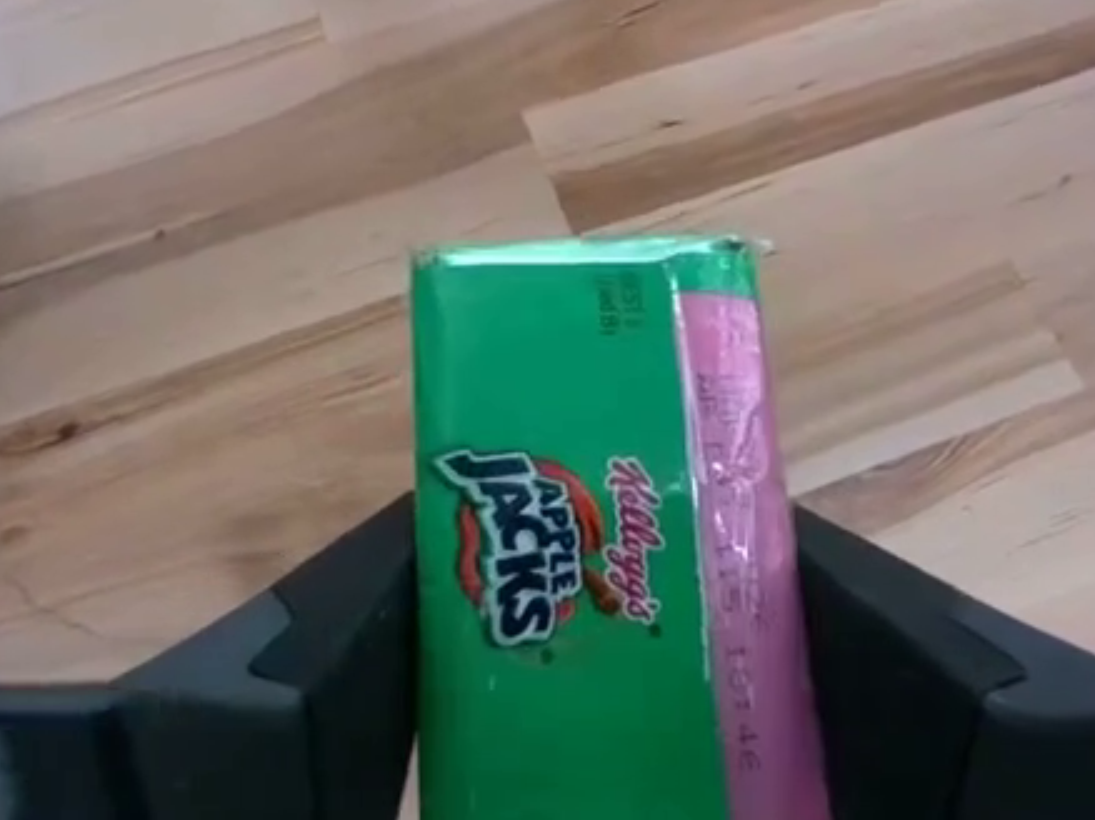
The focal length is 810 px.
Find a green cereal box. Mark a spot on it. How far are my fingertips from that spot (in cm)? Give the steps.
Where the fingertips would meet: pixel (600, 528), depth ~ 11.0 cm
Green cereal box: pixel (616, 706), depth ~ 8.0 cm
Forward = object depth - fingertip depth = 8.0 - 11.0 = -3.0 cm
Right of the fingertips ~ -0.1 cm
Down from the fingertips ~ 1.2 cm
Distance = sqrt(forward**2 + right**2 + down**2) = sqrt((-3.0)**2 + (-0.1)**2 + 1.2**2) = 3.2 cm
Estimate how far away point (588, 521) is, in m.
0.083
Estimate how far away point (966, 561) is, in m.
0.208
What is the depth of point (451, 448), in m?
0.087
